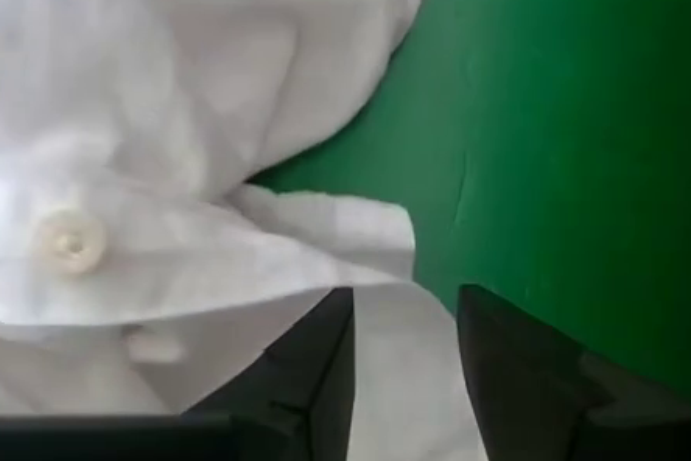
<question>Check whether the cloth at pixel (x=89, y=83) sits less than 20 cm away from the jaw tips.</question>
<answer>Yes</answer>
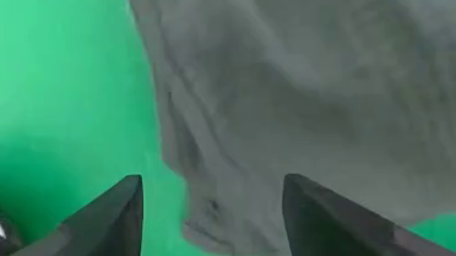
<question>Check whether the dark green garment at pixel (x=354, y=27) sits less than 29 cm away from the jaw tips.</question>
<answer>Yes</answer>
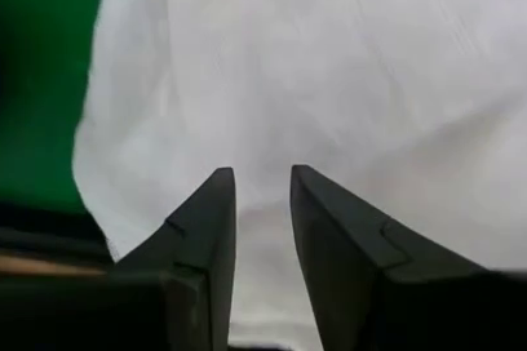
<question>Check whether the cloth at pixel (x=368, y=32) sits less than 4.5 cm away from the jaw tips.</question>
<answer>No</answer>
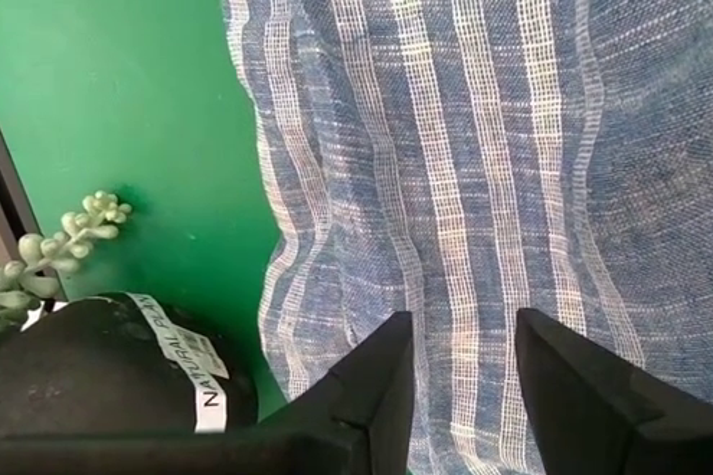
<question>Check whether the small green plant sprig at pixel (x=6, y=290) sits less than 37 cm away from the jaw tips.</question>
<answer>Yes</answer>
